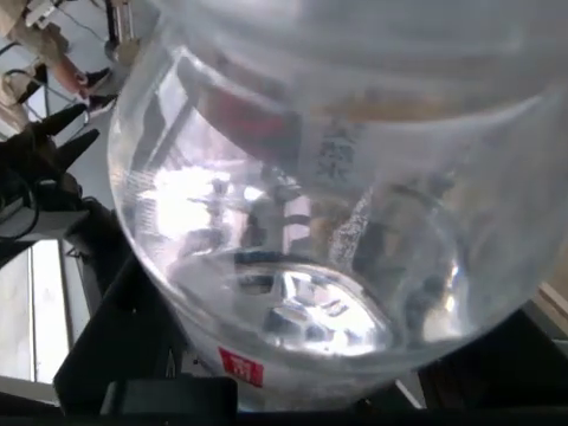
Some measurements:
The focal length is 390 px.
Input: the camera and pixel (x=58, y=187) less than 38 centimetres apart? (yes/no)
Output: no
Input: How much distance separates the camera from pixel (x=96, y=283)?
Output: 62.2 centimetres
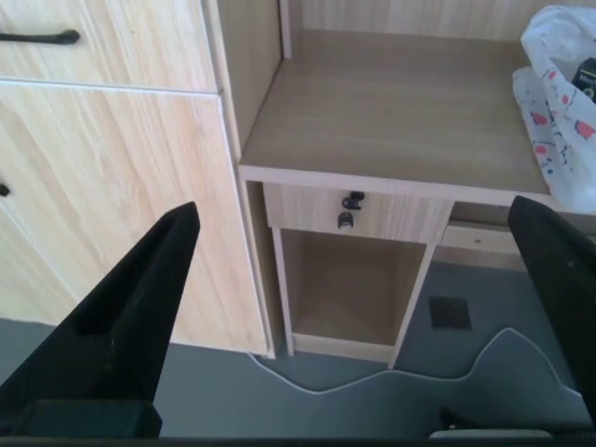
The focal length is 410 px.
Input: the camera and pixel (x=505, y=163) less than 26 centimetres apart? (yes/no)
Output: no
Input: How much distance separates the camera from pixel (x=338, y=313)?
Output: 96.1 centimetres
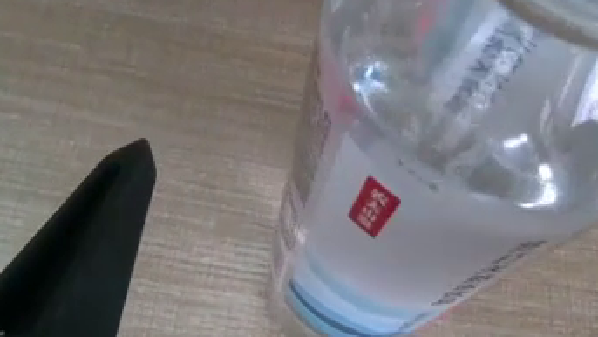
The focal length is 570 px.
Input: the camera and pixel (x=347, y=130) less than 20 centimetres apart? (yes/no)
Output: yes
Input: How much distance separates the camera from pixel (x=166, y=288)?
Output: 21.7 centimetres
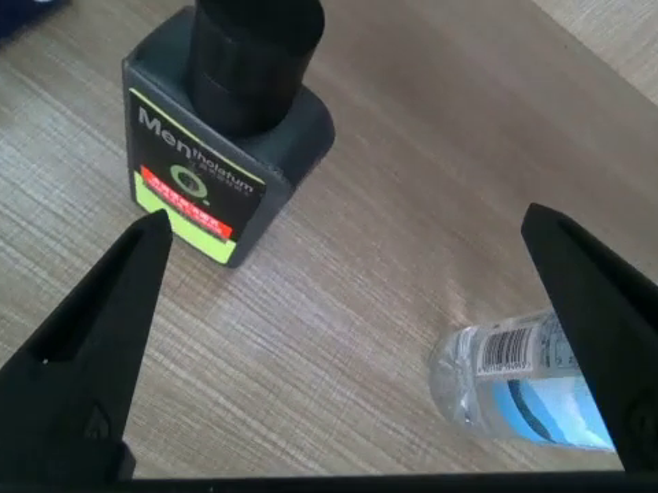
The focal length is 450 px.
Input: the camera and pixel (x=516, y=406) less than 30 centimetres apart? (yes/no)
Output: yes
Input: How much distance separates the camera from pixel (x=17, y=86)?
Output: 21.0 centimetres
